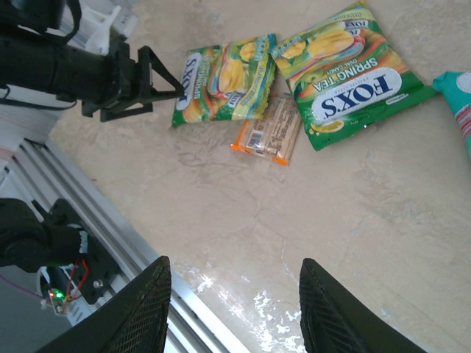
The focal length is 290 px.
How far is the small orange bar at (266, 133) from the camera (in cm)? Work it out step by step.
Physical size ≈ 8.5 cm
Opposite edges: (259, 156), (278, 95)
Apparent size = √((278 − 259)² + (156 − 95)²) = 64 px
Depth = focal length × physical size ÷ apparent size = 290 × 8.5 ÷ 64 = 38.5 cm
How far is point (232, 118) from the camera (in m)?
0.39
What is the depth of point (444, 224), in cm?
28.0
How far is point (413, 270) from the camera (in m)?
0.28
